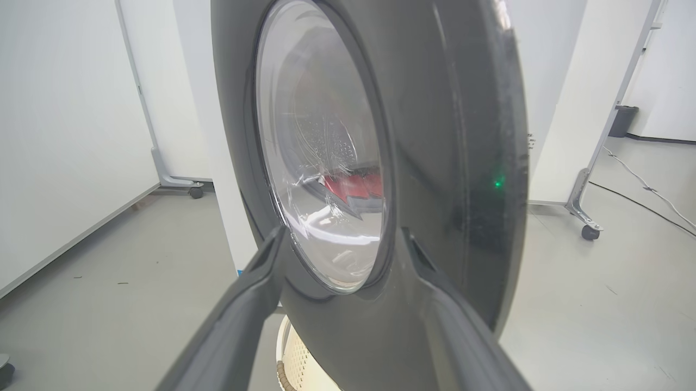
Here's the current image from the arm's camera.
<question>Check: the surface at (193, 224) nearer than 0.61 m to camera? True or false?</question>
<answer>false</answer>
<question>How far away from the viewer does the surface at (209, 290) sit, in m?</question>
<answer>0.708 m</answer>
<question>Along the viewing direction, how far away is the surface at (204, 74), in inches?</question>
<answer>16.1 in</answer>
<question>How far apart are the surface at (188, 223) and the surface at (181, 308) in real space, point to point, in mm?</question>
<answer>422 mm</answer>
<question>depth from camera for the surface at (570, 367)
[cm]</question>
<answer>52.5 cm</answer>
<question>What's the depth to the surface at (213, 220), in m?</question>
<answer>1.020 m</answer>
